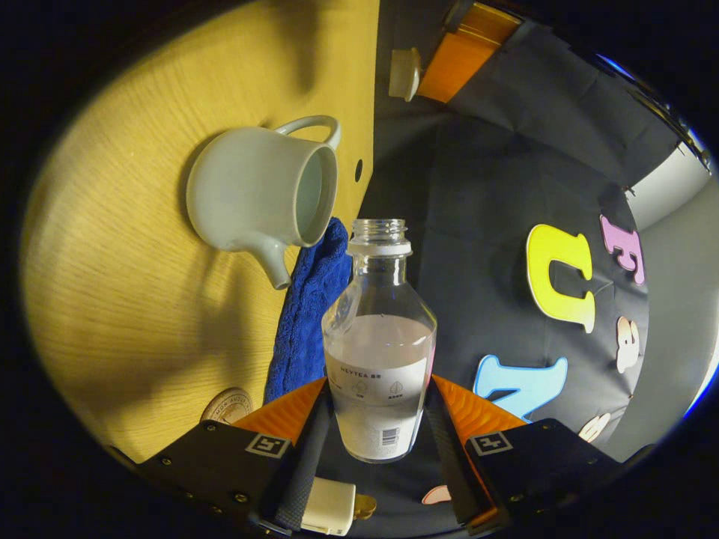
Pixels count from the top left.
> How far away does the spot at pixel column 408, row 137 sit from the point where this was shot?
74.1 centimetres
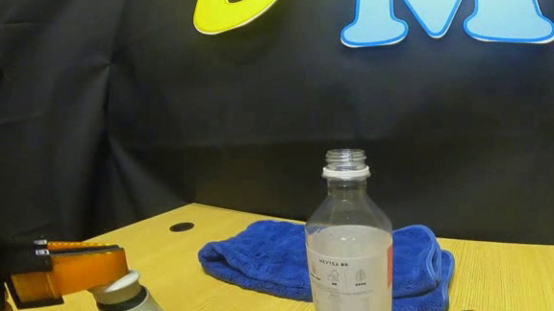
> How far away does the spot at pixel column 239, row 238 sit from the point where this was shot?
49.6 centimetres
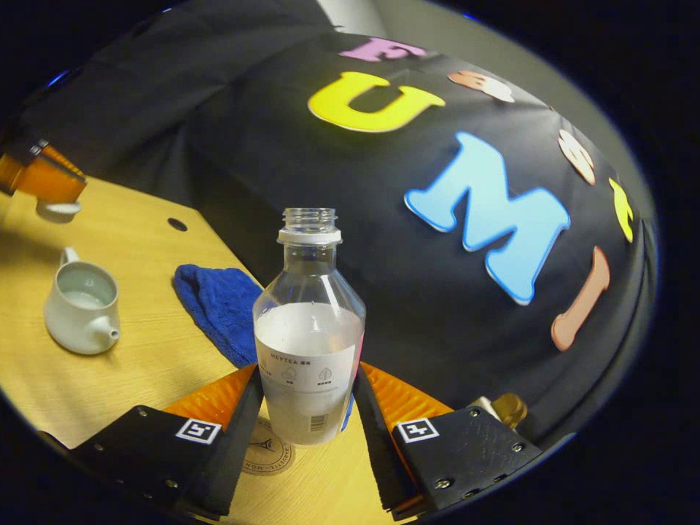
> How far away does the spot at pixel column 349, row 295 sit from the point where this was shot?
11.3 centimetres
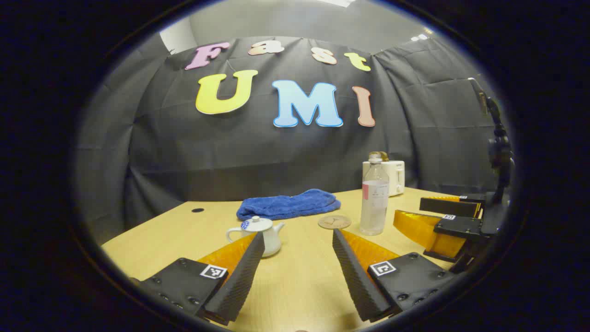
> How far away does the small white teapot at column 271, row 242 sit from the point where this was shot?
25.2 centimetres
